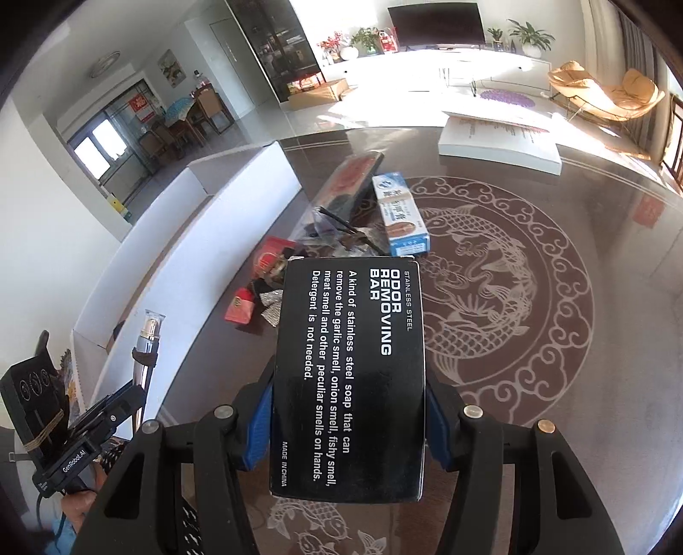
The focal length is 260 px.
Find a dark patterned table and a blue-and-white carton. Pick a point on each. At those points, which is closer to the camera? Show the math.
Dark patterned table: pixel (534, 341), depth ≈ 18.7 cm
Blue-and-white carton: pixel (401, 213), depth ≈ 27.9 cm
Depths: 18.7 < 27.9
Closer to the camera: dark patterned table
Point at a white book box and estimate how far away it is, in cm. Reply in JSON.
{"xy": [500, 145], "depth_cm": 30.2}
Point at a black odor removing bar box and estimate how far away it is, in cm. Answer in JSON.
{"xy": [348, 380], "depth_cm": 9.2}
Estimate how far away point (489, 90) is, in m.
1.61
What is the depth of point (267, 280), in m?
0.26
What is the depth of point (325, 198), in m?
0.35
